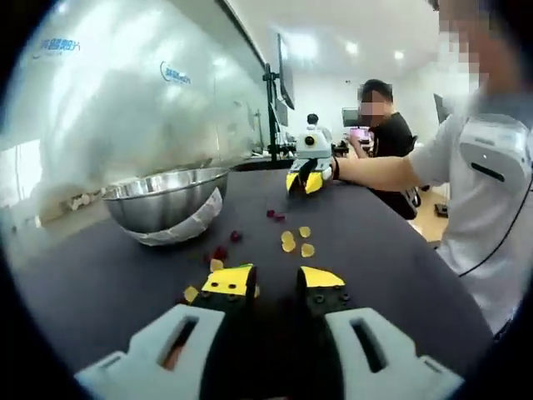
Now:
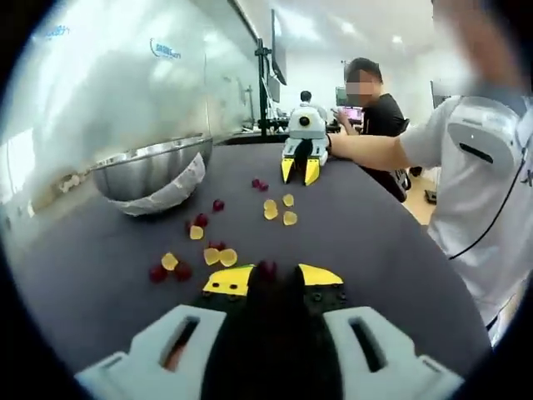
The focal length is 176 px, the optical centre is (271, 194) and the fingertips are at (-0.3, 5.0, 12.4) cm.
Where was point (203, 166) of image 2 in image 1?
[221, 199]
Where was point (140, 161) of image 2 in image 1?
[158, 196]
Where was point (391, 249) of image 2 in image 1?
[400, 266]
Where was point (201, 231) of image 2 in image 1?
[221, 264]
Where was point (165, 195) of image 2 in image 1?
[183, 228]
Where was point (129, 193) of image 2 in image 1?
[147, 225]
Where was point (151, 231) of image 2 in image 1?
[168, 261]
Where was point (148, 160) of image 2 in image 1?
[166, 195]
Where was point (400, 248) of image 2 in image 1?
[409, 265]
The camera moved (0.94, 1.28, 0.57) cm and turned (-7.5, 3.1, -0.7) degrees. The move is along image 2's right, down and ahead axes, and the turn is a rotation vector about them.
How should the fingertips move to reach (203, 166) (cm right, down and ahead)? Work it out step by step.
In image 1: (221, 199)
Lens distortion: small
Without the rotation = (221, 199) rotated by (7.5, -3.1, 0.7) degrees = (210, 175)
Parallax in y = 175 - 166 = 9 px, too small to triangulate
Depth ~ 21.6 cm
Right of the camera ~ -8.9 cm
Down from the camera ~ -3.6 cm
From the fingertips = (right, down, depth) - fingertips = (-8.9, -3.6, 21.6) - (-0.3, 5.0, 12.4) = (-8.6, -8.6, 9.2) cm
Between the fingers? no
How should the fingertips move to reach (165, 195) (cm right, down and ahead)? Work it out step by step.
In image 1: (183, 228)
Lens distortion: too large to triangulate
Depth ~ 17.1 cm
Right of the camera ~ -11.9 cm
Down from the camera ~ 0.1 cm
From the fingertips = (right, down, depth) - fingertips = (-11.9, 0.1, 17.1) - (-0.3, 5.0, 12.4) = (-11.6, -4.9, 4.7) cm
Between the fingers? no
